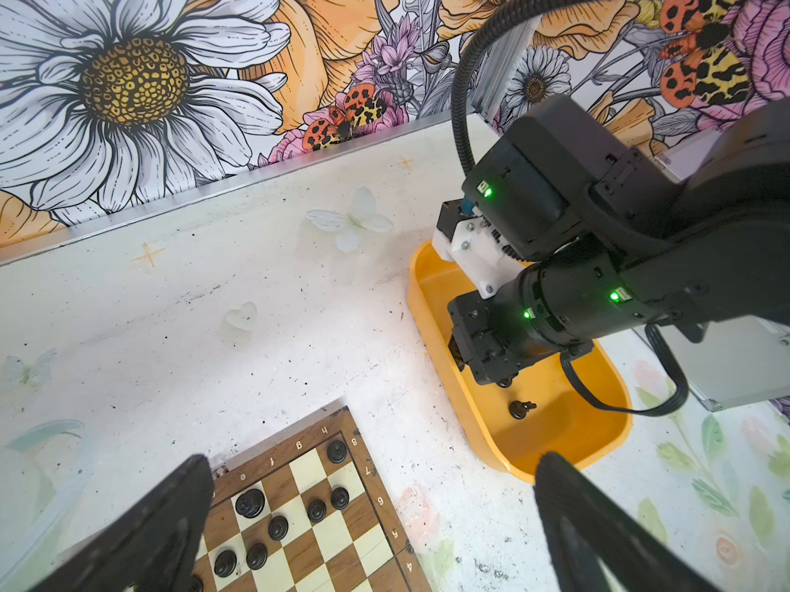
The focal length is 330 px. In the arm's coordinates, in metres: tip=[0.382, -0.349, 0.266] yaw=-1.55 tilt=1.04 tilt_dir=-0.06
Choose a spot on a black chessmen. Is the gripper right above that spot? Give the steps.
Black chessmen: at (251, 502)
Spot straight below the gripper: (335, 502)
Error right in the picture ≈ -0.070 m
Error up in the picture ≈ 0.000 m
Picture right, in the arm's axes = (cos(yaw), sin(yaw)) = (cos(-1.55), sin(-1.55)) = (0.021, -1.000)
Picture up, in the arm's axes = (-sin(yaw), cos(yaw)) = (1.000, 0.021)
Move = error right × picture right + error up × picture up = -0.070 × (0.021, -1.000) + 0.000 × (1.000, 0.021) = (-0.001, 0.070) m
Goal = tip + move = (0.382, -0.349) + (-0.001, 0.070) = (0.381, -0.279) m
Length of the move = √((-0.001)² + 0.070²) = 0.070 m
Lined up (within 0.02 m)? 0.070 ≥ 0.02, so no
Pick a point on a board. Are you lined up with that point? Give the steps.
Board: at (346, 553)
Spot straight below the gripper: (335, 502)
Error right in the picture ≈ 0.011 m
Error up in the picture ≈ -0.033 m
Picture right, in the arm's axes = (cos(yaw), sin(yaw)) = (cos(-1.55), sin(-1.55)) = (0.021, -1.000)
Picture up, in the arm's axes = (-sin(yaw), cos(yaw)) = (1.000, 0.021)
Move = error right × picture right + error up × picture up = 0.011 × (0.021, -1.000) + (-0.033) × (1.000, 0.021) = (-0.033, -0.012) m
Goal = tip + move = (0.382, -0.349) + (-0.033, -0.012) = (0.349, -0.361) m
Length of the move = √((-0.033)² + (-0.012)²) = 0.035 m
Lined up (within 0.02 m)? 0.035 ≥ 0.02, so no
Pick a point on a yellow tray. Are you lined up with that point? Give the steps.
Yellow tray: at (576, 430)
Spot straight below the gripper: (335, 502)
Error right in the picture ≈ 0.250 m
Error up in the picture ≈ 0.060 m
Picture right, in the arm's axes = (cos(yaw), sin(yaw)) = (cos(-1.55), sin(-1.55)) = (0.021, -1.000)
Picture up, in the arm's axes = (-sin(yaw), cos(yaw)) = (1.000, 0.021)
Move = error right × picture right + error up × picture up = 0.250 × (0.021, -1.000) + 0.060 × (1.000, 0.021) = (0.065, -0.249) m
Goal = tip + move = (0.382, -0.349) + (0.065, -0.249) = (0.447, -0.598) m
Length of the move = √(0.065² + (-0.249)²) = 0.257 m
Lined up (within 0.02 m)? 0.257 ≥ 0.02, so no
